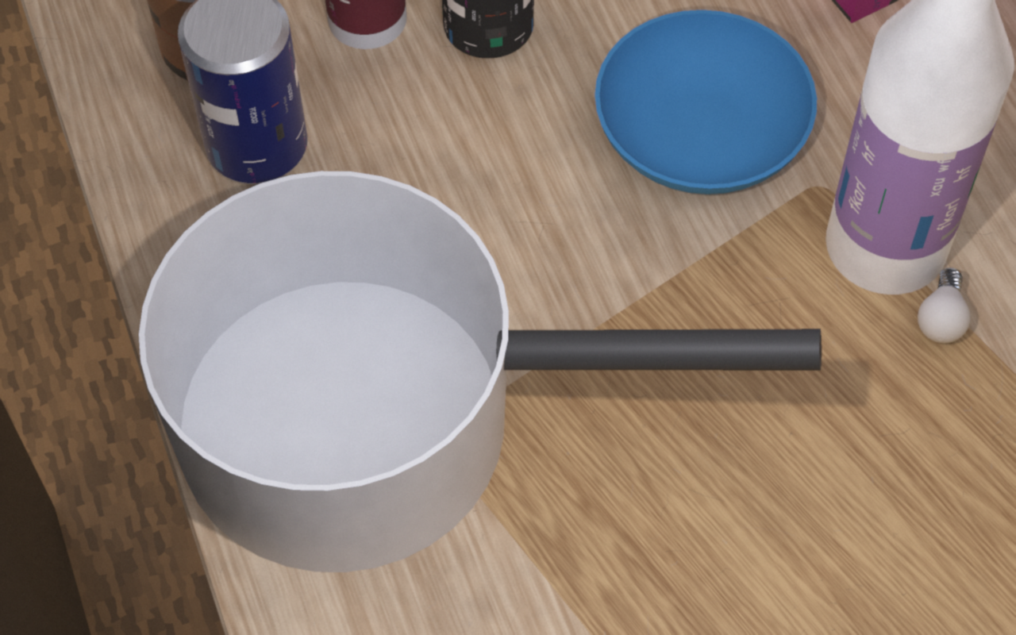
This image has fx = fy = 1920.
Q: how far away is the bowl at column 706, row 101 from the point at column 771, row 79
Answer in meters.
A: About 0.044 m
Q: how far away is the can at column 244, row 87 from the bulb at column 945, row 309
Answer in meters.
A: About 0.436 m
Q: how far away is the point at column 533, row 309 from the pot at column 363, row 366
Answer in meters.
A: About 0.111 m
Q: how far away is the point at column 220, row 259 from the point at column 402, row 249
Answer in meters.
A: About 0.107 m
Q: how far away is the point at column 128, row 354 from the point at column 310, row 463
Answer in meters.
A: About 1.065 m
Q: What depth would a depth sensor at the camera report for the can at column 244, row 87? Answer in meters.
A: About 1.137 m
